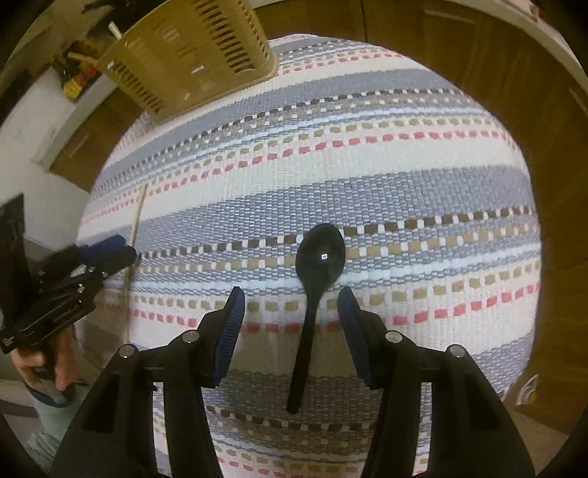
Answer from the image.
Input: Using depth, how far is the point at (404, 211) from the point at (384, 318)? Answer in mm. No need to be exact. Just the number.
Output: 66
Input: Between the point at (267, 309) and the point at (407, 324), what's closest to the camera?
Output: point at (407, 324)
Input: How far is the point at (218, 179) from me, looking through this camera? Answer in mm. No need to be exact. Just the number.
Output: 179
